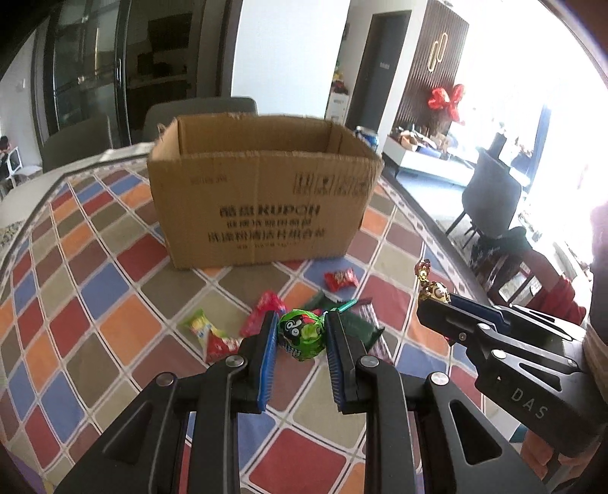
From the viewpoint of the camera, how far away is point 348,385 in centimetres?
7.4

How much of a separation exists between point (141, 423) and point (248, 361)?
51mm

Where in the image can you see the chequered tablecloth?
(95, 289)

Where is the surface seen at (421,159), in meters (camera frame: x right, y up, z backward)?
(1.263, 1.040, -2.076)

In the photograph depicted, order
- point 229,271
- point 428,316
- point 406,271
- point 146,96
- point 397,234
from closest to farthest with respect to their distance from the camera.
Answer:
point 428,316 < point 229,271 < point 406,271 < point 397,234 < point 146,96

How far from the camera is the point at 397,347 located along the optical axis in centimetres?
24.3

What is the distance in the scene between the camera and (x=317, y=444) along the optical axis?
164mm

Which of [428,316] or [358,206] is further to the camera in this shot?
[358,206]

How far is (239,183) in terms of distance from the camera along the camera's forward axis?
7.72 inches

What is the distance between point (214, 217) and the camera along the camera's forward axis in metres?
0.217

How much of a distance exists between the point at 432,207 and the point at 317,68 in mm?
1687

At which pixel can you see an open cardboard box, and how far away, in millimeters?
(262, 205), 221 millimeters

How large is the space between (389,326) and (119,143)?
180.4cm

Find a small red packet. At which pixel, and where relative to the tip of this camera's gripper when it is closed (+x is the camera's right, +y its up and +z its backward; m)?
[340,279], offset (0.048, 0.009, -0.151)

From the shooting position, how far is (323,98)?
121.3 cm

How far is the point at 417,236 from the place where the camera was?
0.397m

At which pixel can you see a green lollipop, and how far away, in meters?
(302,333), 0.109 meters

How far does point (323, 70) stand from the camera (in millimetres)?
1062

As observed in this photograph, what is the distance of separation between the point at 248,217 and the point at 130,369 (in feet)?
0.675

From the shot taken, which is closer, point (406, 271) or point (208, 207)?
point (208, 207)

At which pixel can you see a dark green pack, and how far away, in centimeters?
(357,327), 23.3 centimeters

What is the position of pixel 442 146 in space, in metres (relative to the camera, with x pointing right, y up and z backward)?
(1.612, 1.278, -2.102)
